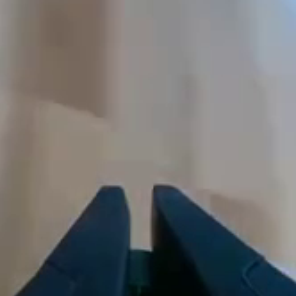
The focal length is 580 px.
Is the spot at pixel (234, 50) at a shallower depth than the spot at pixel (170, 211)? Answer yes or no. no
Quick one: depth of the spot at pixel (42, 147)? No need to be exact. It's about 20 cm away.
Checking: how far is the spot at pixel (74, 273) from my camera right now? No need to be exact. The depth is 7 cm.
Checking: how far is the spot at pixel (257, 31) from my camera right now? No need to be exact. Somewhere near 30 cm.
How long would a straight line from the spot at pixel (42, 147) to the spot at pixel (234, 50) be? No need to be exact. My estimate is 12 cm.
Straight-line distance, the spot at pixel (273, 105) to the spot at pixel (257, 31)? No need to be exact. They're about 4 cm apart.
